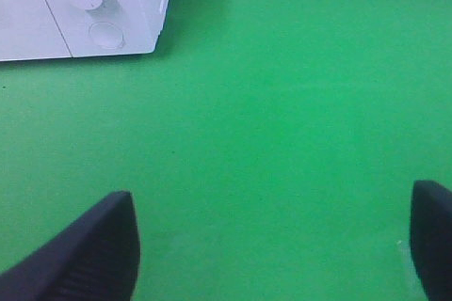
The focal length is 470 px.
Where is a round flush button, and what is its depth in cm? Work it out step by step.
Pixel: (105, 33)
Endpoints: (89, 35), (122, 35)
Size in pixels = 122 − 89 = 33 px
Physical size ≈ 3.5 cm
Distance = focal length × physical size / size in pixels = 470 × 3.5 / 33 = 49.8 cm
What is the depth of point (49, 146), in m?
0.45
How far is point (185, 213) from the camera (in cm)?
40.1
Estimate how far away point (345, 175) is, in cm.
42.9
